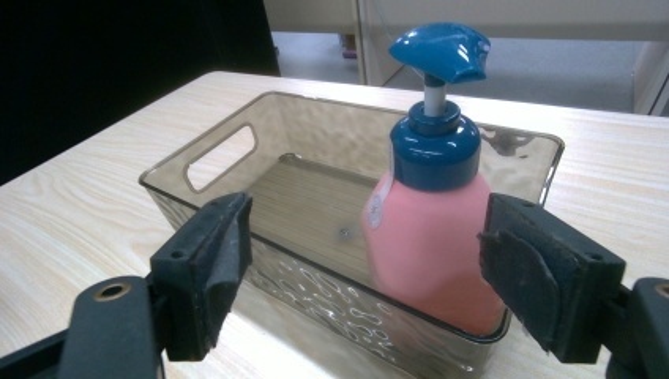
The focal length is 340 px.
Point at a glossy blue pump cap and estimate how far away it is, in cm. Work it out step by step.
Location: (436, 138)
Endpoints: (440, 24), (440, 190)
Size in pixels = 190 - 24 = 166 px
True size ≈ 6.1 cm
Depth = focal length × true size / size in pixels = 340 × 6.1 / 166 = 12.5 cm
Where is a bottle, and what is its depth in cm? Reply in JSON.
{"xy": [423, 213], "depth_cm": 14.3}
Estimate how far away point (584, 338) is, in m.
0.069
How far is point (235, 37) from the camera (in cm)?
133.7
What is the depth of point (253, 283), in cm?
25.7
